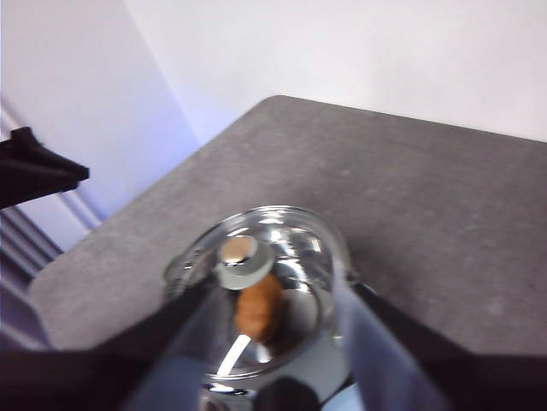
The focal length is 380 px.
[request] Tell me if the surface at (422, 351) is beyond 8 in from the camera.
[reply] no
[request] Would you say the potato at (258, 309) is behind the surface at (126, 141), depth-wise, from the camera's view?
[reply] no
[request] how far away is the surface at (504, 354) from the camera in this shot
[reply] about 17.7 in
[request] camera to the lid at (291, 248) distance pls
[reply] about 21.3 in
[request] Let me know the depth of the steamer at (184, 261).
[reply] about 20.7 in
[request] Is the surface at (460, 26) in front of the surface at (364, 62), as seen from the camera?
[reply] yes
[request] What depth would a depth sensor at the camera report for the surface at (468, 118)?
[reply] about 29.3 in
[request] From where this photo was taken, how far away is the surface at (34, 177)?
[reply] about 11.0 in
